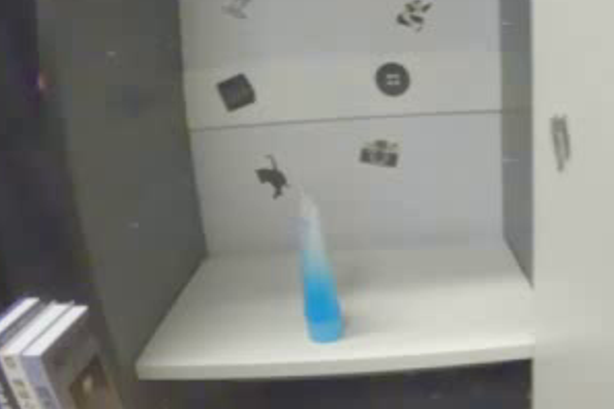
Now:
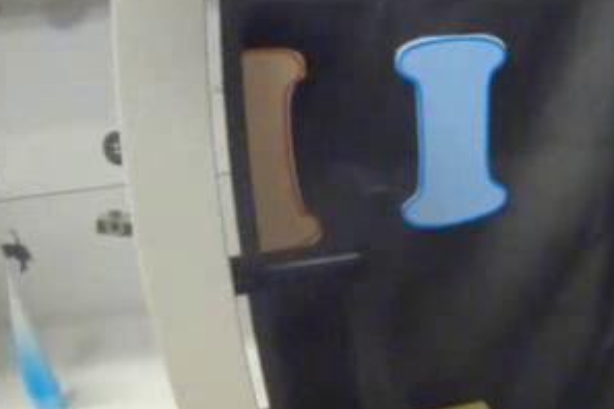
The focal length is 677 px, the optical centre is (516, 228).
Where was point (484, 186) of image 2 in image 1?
out of view
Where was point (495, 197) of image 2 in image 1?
out of view
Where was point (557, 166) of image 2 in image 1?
out of view
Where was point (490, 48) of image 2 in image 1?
out of view
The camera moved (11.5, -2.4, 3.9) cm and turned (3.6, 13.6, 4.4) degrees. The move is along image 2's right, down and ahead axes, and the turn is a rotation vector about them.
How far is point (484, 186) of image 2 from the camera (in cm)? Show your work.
Match in image 1: out of view, so can't triangulate
Depth: about 103.4 cm
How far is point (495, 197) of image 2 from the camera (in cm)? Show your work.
Match in image 1: out of view, so can't triangulate
Depth: about 104.5 cm
